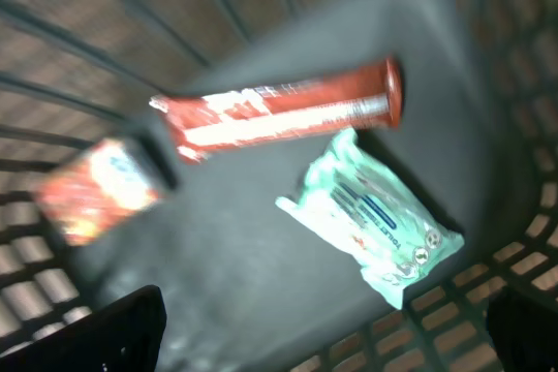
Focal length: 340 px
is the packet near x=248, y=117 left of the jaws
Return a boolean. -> true
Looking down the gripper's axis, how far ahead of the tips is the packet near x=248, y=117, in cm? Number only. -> 17.6
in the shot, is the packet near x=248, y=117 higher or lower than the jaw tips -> higher
